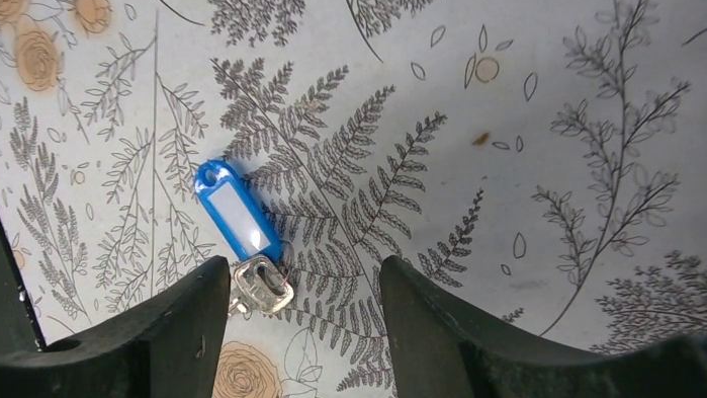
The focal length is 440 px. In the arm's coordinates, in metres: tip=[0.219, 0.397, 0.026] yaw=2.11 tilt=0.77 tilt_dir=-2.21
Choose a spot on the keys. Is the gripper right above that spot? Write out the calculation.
Keys: pixel (235, 210)
Where the gripper would land: (323, 248)
Error right in the picture ≈ -0.034 m
Error up in the picture ≈ 0.015 m
Picture right, in the arm's axes = (cos(yaw), sin(yaw)) = (cos(2.11), sin(2.11)) = (-0.513, 0.858)
Picture up, in the arm's axes = (-sin(yaw), cos(yaw)) = (-0.858, -0.513)
Move = error right · picture right + error up · picture up = -0.034 · (-0.513, 0.858) + 0.015 · (-0.858, -0.513) = (0.005, -0.037) m
Goal = tip + move = (0.219, 0.397) + (0.005, -0.037) = (0.224, 0.360) m
Distance to move = √(0.005² + (-0.037)²) = 0.037 m
Lined up (within 0.02 m)? 0.037 ≥ 0.02, so no
